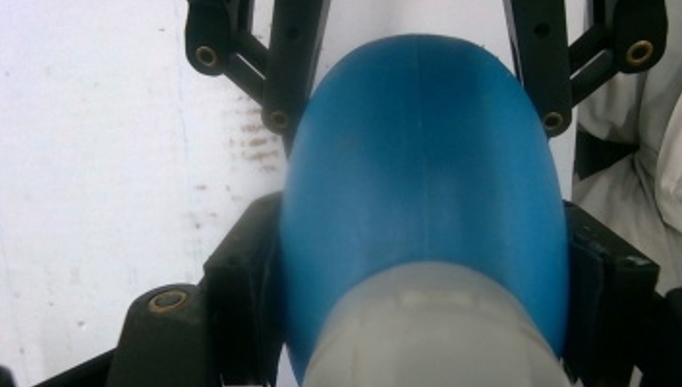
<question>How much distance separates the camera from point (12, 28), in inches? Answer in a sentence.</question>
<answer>The camera is 14.1 in from point (12, 28).</answer>
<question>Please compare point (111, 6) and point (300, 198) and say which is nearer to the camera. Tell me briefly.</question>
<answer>point (300, 198)</answer>
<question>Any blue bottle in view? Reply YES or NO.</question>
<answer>YES</answer>
